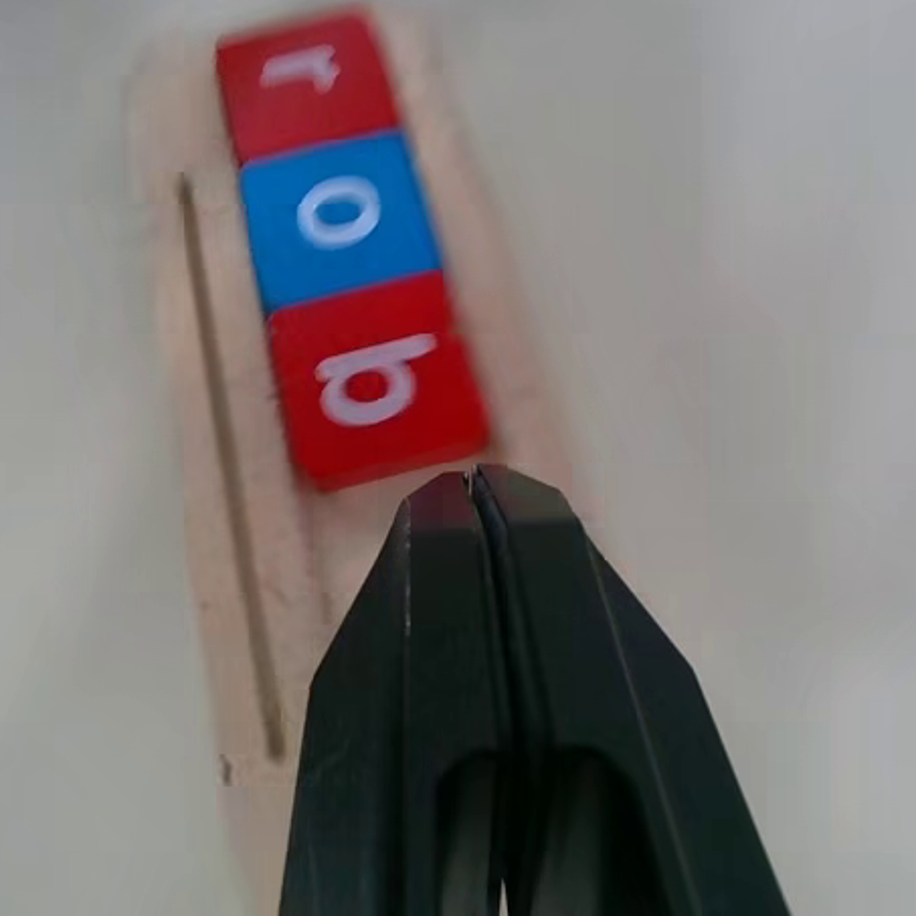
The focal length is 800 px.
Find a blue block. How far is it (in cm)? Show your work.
Location: (336, 219)
Endpoints: (250, 240), (420, 196)
Size in pixels = √((420 - 250)² + (240 - 196)²) = 176 px
Physical size ≈ 2.9 cm
Distance from the camera = focal length × physical size / size in pixels = 800 × 2.9 / 176 = 13.2 cm
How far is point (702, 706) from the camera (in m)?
0.062
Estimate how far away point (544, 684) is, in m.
0.061
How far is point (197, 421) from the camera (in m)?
0.124
